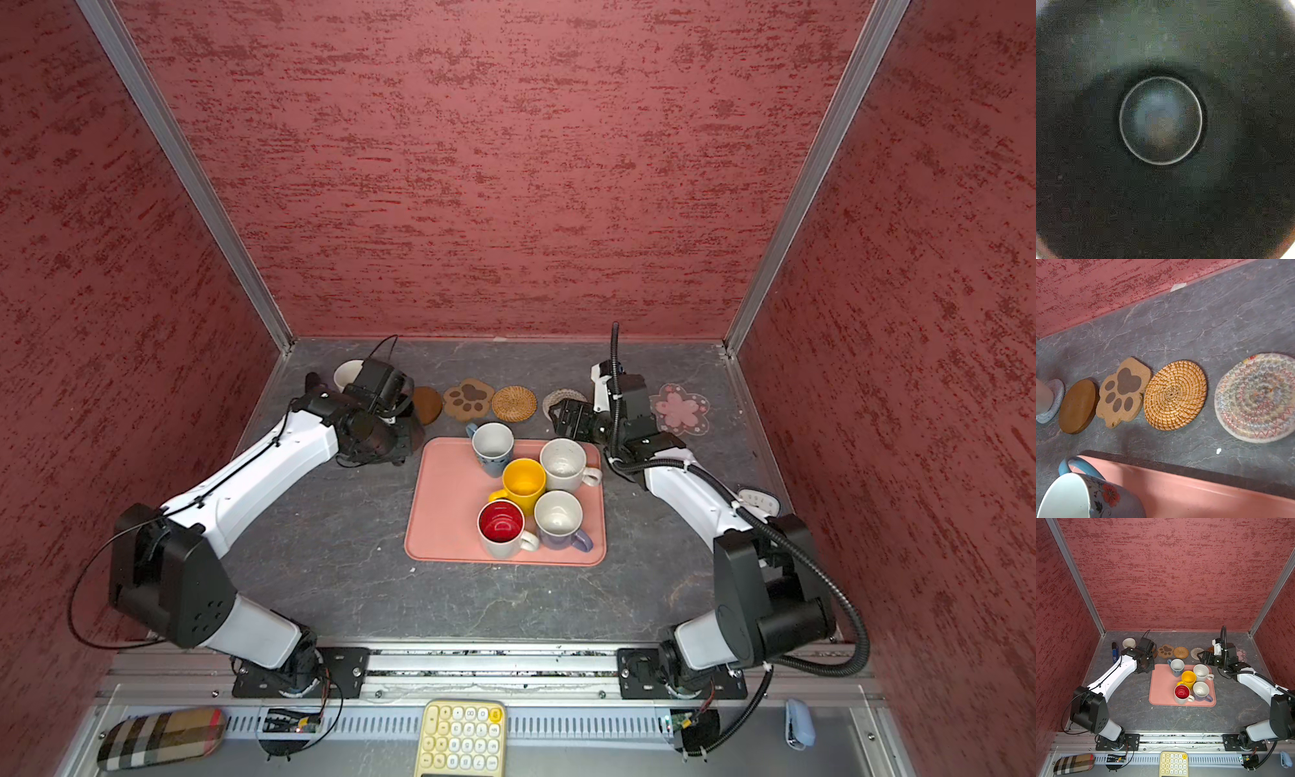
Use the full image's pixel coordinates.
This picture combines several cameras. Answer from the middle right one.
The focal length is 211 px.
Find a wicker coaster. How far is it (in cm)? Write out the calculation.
Location: (1174, 395)
Edges: (1148, 422), (1202, 369)
Size in pixels = sqrt((1202 - 1148)^2 + (422 - 369)^2) = 76 px
Actual size: about 10.7 cm
Depth = focal length * actual size / size in pixels = 211 * 10.7 / 76 = 29.7 cm
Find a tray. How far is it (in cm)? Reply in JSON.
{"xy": [1212, 507], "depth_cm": 23.5}
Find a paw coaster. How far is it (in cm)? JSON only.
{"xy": [1123, 393], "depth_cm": 37.2}
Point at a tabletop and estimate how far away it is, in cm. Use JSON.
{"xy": [1261, 313], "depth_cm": 28.7}
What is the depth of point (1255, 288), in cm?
30.6
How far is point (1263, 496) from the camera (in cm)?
20.5
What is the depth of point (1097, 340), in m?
0.490
